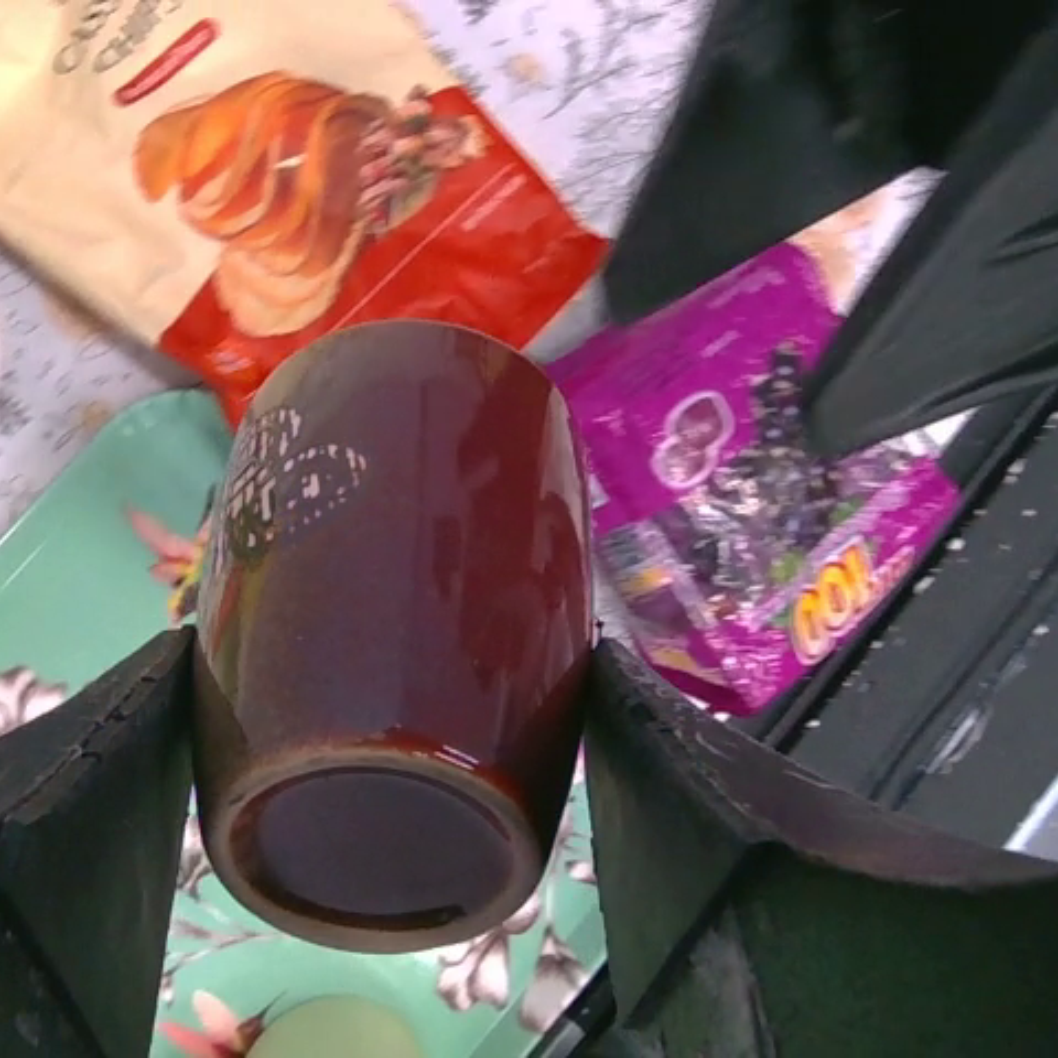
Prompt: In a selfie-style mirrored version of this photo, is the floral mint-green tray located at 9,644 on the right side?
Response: Yes

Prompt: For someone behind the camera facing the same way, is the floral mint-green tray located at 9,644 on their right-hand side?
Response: No

